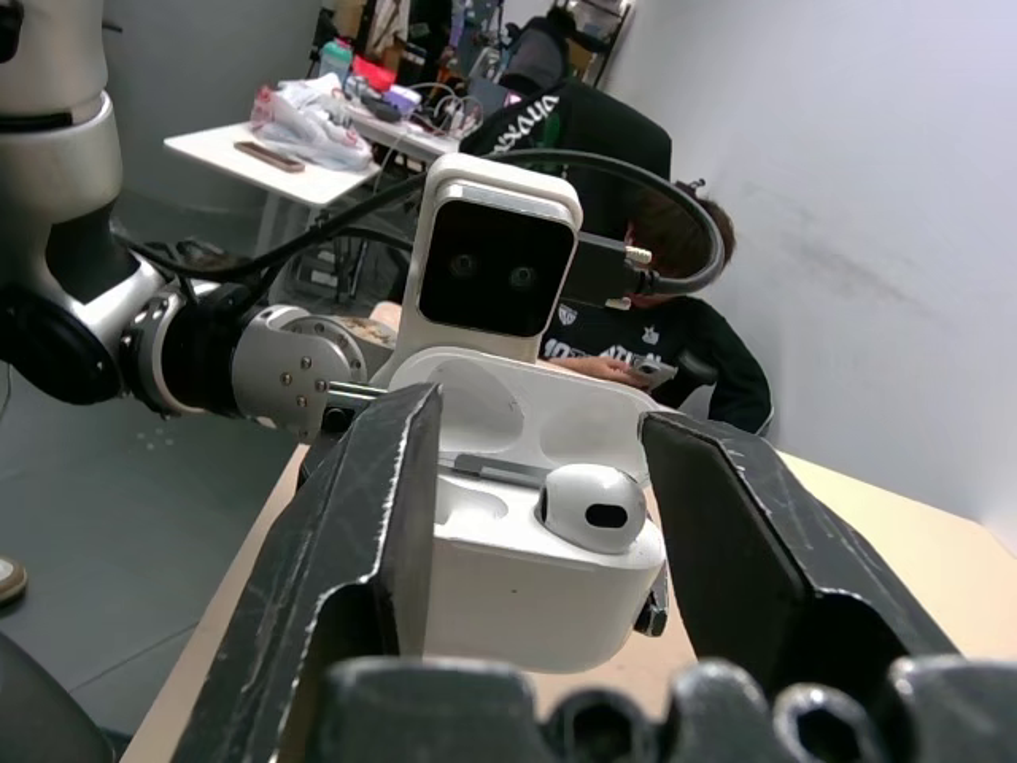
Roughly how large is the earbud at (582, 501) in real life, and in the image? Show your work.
Real span ≈ 1.9 cm
Edge pixels: (544, 487), (643, 524)
Span in pixels = sqrt((643 - 544)^2 + (524 - 487)^2) = 106 px
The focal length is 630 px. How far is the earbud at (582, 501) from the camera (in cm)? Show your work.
Distance from the camera = focal length * real span / span in pixels = 630 * 1.9 / 106 = 11.3 cm
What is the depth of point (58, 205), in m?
0.234
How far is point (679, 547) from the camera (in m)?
0.086
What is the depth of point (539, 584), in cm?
11.2
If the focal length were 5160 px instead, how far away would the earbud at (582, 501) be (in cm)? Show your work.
Distance from the camera = focal length * real span / span in pixels = 5160 * 1.9 / 106 = 92.5 cm
